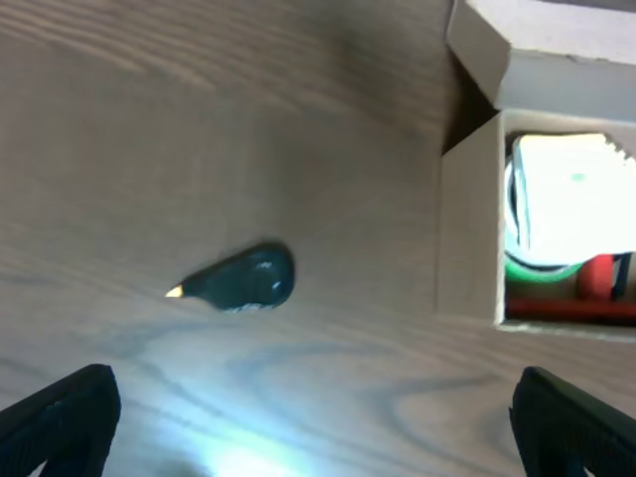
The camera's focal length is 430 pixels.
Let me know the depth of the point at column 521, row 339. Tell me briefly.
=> Estimated at 36.2 centimeters.
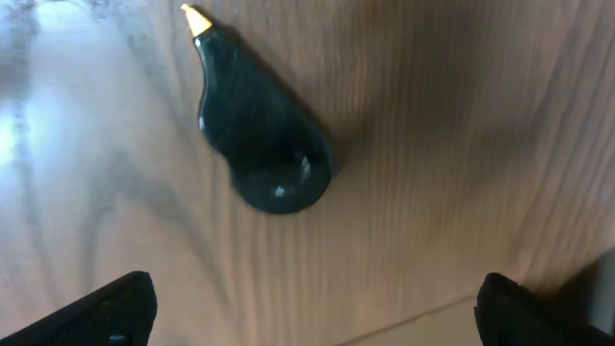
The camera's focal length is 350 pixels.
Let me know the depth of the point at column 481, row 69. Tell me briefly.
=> Estimated at 17.4 centimeters.
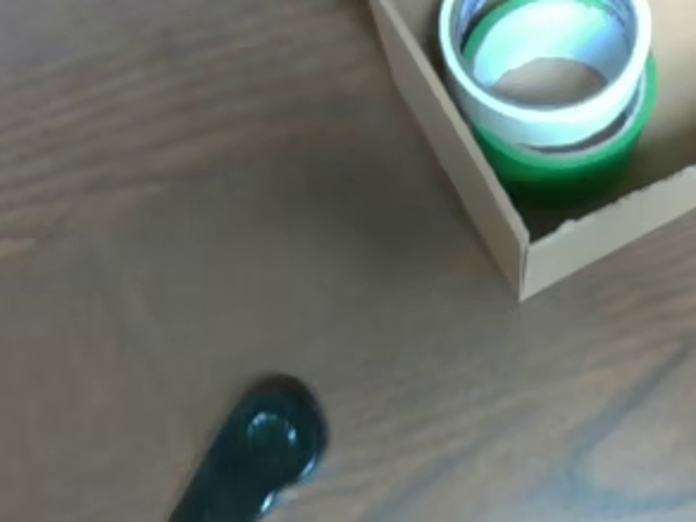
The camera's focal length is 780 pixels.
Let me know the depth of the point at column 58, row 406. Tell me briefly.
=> Estimated at 40.3 centimeters.
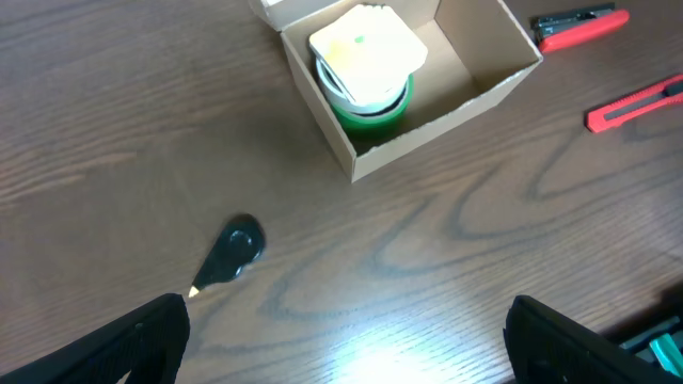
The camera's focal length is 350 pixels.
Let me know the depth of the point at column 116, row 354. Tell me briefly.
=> Estimated at 6.8 centimeters.
